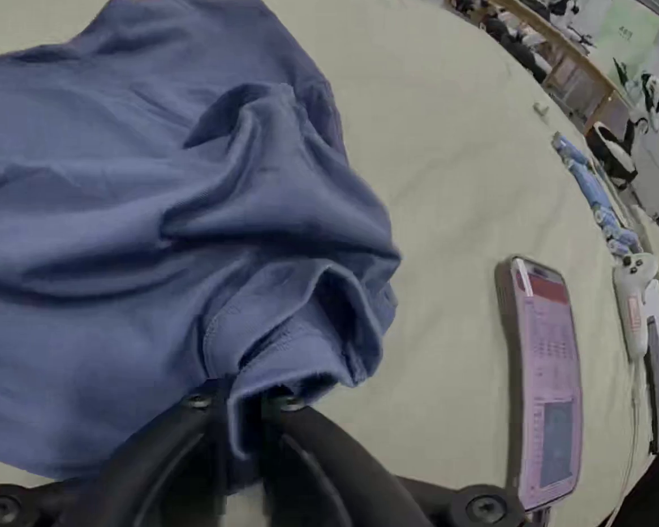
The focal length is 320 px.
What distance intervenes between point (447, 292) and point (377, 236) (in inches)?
2.64

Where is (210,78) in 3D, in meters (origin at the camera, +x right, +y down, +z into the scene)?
(-0.071, -0.120, 0.174)

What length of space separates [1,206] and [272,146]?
137mm

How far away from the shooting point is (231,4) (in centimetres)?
20.1

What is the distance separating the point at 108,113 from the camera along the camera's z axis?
13.7 centimetres

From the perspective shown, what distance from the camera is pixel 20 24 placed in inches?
6.77

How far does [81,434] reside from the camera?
7.9cm

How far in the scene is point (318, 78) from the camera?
199mm

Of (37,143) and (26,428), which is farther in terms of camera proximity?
(37,143)

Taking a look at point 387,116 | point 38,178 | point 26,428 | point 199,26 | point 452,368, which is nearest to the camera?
point 26,428

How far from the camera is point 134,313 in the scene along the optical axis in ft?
0.343

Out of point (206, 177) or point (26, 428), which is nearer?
point (26, 428)

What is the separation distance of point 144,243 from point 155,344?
4.0 cm

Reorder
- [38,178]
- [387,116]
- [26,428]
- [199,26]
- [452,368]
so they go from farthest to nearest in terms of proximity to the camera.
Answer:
[387,116] → [199,26] → [452,368] → [38,178] → [26,428]

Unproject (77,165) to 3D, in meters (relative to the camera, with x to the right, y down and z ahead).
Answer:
(-0.116, -0.046, 0.113)

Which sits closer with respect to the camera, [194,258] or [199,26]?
[194,258]

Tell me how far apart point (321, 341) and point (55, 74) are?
237mm

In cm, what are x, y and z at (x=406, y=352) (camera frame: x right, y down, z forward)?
(3.9, 4.3, 15.4)

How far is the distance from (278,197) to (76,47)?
20.0 cm

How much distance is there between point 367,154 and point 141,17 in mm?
200

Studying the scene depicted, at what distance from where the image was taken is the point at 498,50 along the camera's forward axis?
664mm

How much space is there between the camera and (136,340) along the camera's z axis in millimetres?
100

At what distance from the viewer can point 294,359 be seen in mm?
103
